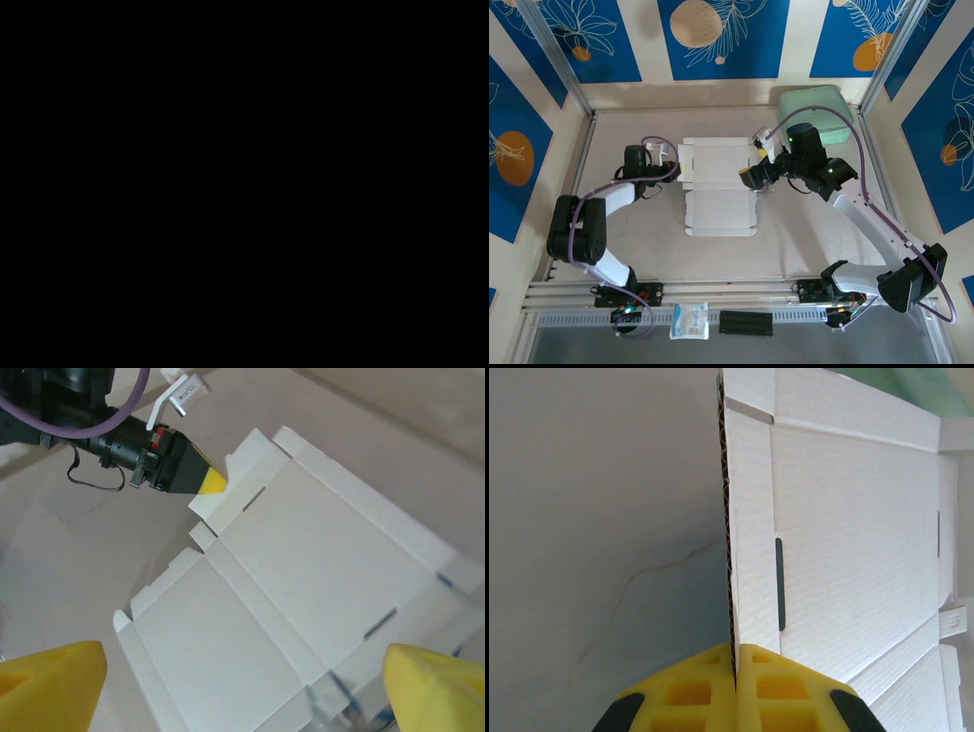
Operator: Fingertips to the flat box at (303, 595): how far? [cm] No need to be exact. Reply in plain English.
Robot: Straight-line range from the fingertips to the flat box at (303, 595): 23 cm.
